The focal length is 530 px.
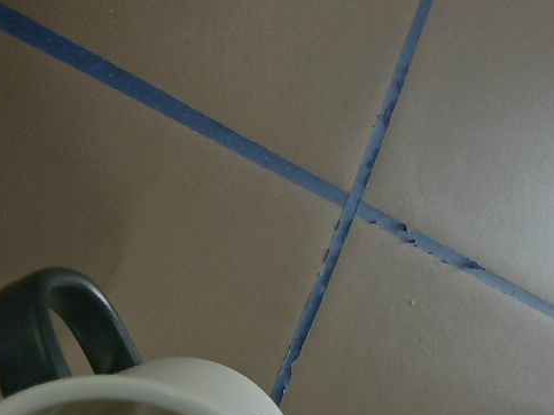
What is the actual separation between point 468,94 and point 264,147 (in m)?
0.17

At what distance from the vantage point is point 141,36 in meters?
0.25

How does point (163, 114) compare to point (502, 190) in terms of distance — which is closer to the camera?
point (163, 114)

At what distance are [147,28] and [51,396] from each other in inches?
7.43

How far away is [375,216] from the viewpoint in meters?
0.34

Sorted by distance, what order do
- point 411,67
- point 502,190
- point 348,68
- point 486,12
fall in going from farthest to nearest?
point 502,190
point 486,12
point 411,67
point 348,68

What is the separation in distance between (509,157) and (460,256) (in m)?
0.09

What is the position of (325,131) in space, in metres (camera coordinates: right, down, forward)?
(0.028, -0.044, 0.312)

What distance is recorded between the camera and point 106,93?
245mm

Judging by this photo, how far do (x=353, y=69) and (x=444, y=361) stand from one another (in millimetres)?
224

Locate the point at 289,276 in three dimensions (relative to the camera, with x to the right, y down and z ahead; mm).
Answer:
(7, 41, 311)

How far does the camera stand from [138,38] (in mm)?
250

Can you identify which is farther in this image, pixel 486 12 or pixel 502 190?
pixel 502 190

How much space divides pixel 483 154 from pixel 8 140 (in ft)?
1.01

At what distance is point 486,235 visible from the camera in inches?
15.81

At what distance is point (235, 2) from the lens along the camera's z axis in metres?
0.27

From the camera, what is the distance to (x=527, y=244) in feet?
1.41

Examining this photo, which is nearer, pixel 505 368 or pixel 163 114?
pixel 163 114

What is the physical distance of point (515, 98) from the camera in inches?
15.75

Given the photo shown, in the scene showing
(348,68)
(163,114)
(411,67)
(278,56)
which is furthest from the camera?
(411,67)

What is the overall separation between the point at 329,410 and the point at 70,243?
19.7 cm

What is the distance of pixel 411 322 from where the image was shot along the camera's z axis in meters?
0.37

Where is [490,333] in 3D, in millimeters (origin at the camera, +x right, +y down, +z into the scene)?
(167, 98, 418)
